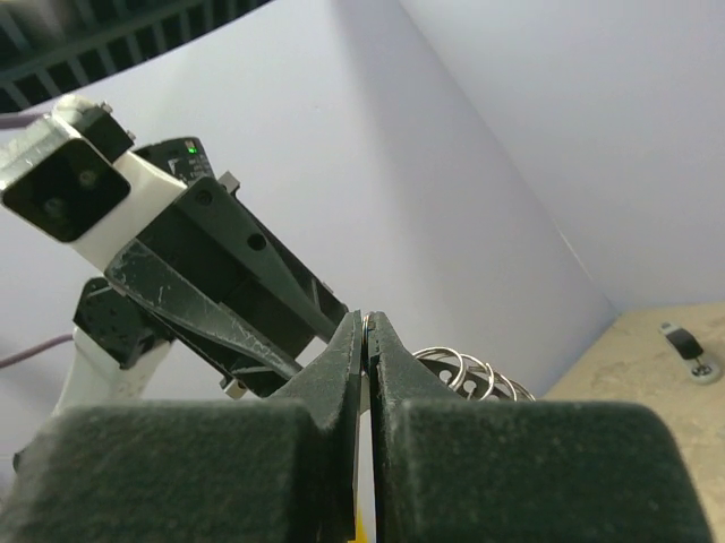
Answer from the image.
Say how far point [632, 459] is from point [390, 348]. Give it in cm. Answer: They're about 7.8 cm apart.
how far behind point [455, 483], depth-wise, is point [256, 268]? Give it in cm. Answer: Close to 17.1 cm.
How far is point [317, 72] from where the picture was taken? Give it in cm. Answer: That's 84.4 cm.
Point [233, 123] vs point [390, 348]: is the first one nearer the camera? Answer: no
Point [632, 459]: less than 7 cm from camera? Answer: yes
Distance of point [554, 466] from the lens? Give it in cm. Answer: I'd say 3.1 cm.
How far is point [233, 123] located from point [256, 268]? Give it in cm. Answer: It comes to 67.0 cm.
